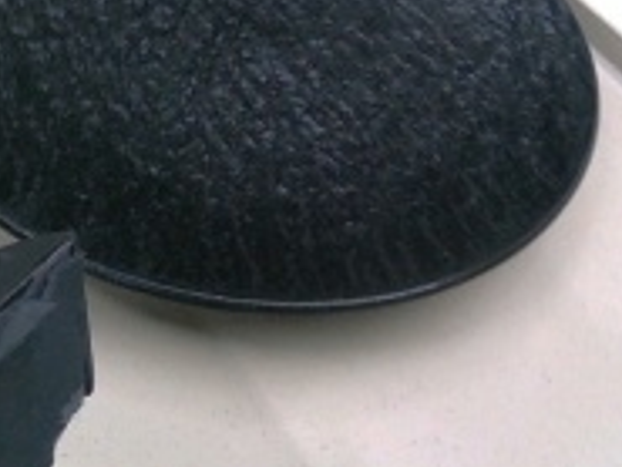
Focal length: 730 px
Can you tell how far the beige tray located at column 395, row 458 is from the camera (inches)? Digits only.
6.8

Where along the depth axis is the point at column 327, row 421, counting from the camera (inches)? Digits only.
6.9

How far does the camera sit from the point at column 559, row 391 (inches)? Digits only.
7.4

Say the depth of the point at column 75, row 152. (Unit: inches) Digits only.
7.5

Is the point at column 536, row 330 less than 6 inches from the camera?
no

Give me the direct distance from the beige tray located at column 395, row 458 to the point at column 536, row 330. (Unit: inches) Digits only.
2.2

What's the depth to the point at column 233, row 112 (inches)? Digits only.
8.4

